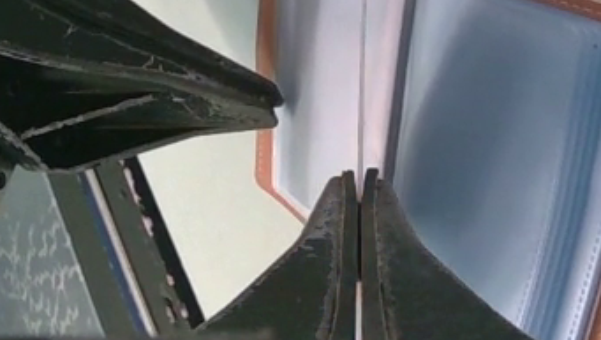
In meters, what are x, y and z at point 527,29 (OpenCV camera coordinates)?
(0.051, -0.032, 0.166)

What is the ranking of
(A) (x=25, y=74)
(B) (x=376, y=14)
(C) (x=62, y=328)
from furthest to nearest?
(C) (x=62, y=328) > (A) (x=25, y=74) > (B) (x=376, y=14)

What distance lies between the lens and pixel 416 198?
207 millimetres

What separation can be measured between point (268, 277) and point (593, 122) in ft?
0.30

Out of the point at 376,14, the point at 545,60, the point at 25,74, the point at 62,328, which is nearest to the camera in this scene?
the point at 545,60

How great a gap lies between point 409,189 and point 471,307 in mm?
125

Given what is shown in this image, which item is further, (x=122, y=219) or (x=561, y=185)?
(x=122, y=219)

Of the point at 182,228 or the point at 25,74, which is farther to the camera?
the point at 182,228

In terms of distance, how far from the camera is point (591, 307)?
16.7cm

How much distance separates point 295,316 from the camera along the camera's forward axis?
0.275ft

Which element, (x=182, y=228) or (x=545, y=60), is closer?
(x=545, y=60)

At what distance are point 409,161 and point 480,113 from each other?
0.102 ft

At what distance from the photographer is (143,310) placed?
42.7 cm

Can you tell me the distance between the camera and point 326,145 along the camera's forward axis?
0.24 metres

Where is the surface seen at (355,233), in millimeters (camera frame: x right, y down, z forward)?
(8, 9, 114)

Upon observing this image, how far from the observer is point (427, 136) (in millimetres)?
200

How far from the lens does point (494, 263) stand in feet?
0.61

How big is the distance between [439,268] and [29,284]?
0.58 metres

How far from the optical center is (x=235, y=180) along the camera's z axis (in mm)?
312

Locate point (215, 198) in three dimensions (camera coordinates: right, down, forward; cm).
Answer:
(-3.5, 1.1, 32.9)

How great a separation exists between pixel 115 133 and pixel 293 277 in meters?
0.18

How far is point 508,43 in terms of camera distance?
17.1cm

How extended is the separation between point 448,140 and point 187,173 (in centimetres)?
17.9
